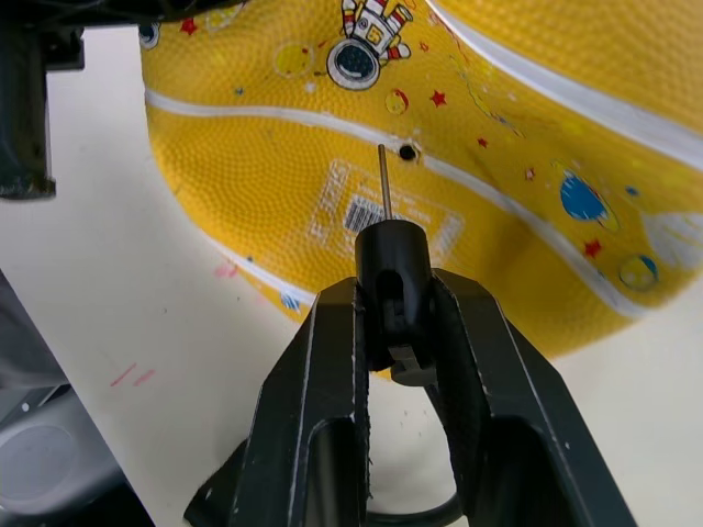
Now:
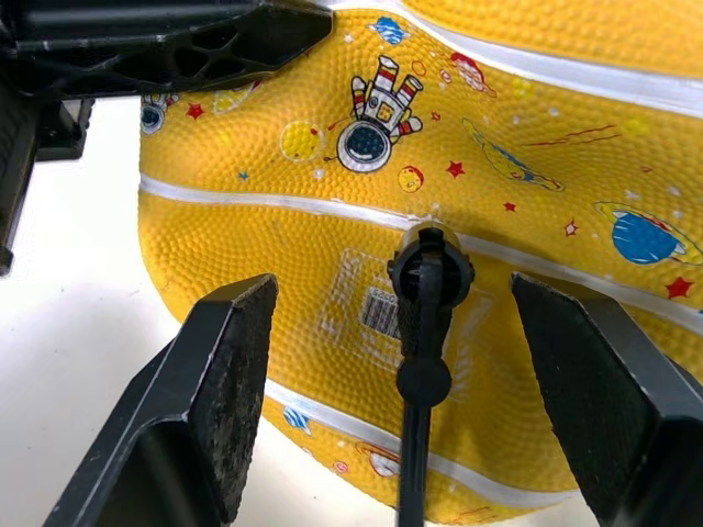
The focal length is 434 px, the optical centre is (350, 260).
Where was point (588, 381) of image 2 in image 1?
on the gripper
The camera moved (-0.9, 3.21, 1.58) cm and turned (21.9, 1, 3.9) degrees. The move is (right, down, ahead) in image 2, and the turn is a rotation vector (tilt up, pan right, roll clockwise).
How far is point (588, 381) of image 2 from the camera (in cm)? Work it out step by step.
In image 1: it moves with the camera, so can't triangulate
Estimated depth ≈ 7.1 cm
